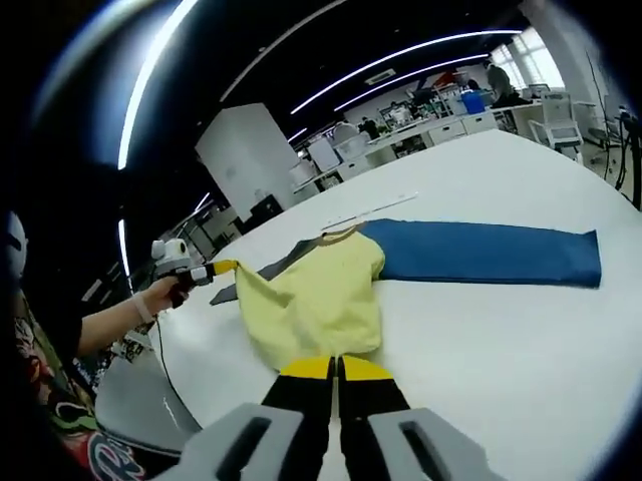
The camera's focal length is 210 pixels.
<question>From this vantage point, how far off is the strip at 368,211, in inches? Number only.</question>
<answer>21.0</answer>
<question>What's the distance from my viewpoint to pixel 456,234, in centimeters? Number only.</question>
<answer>26.8</answer>
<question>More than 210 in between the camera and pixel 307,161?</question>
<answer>No</answer>
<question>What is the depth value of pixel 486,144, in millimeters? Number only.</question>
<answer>524</answer>
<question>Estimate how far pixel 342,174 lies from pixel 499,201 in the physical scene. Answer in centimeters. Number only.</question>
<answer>230.7</answer>
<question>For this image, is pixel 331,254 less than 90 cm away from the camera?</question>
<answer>Yes</answer>
